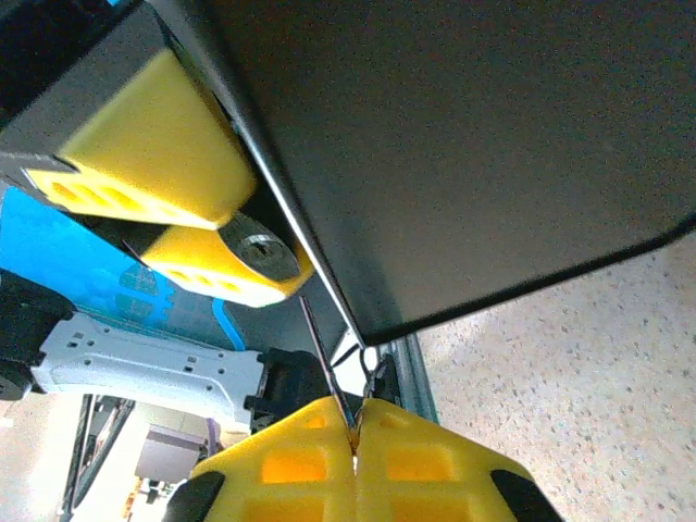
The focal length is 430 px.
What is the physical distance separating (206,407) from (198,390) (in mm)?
17

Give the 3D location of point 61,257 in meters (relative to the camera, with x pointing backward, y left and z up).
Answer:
(-0.677, 0.463, 0.013)

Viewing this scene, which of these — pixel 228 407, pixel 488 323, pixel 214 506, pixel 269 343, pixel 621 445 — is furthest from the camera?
pixel 269 343

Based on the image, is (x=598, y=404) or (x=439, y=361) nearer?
(x=598, y=404)

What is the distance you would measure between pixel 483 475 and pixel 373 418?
0.024m

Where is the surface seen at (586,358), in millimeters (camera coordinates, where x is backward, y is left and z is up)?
(-245, -137, -54)

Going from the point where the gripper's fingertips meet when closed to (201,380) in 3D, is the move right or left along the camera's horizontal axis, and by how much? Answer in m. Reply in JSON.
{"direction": "left", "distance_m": 0.138}

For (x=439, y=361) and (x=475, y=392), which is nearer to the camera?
(x=475, y=392)

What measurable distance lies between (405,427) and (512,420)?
24.3 centimetres

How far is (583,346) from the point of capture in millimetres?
251

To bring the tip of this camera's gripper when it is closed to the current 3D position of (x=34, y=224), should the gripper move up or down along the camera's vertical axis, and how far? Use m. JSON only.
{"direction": "up", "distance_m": 0.098}

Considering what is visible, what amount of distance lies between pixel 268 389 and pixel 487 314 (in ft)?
0.703

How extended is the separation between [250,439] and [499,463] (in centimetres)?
4.1

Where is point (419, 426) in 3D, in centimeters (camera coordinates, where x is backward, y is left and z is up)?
(-7.6, -1.3, -2.9)

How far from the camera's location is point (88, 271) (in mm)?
694

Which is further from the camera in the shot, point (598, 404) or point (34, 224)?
point (34, 224)

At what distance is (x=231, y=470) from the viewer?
0.064m

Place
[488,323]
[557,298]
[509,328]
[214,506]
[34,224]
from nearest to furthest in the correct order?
[214,506]
[557,298]
[509,328]
[488,323]
[34,224]

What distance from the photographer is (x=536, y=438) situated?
259 millimetres

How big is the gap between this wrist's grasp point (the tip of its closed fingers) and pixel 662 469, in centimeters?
17.3

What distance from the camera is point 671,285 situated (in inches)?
8.30

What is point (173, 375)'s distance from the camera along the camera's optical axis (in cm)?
38.9

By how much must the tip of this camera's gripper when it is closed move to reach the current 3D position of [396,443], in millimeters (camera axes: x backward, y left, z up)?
(21, -7, 5)

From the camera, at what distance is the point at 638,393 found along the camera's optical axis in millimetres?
207

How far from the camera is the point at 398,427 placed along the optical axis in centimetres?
7.7

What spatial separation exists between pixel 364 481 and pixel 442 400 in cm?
34.1

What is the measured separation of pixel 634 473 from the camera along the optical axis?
196 mm
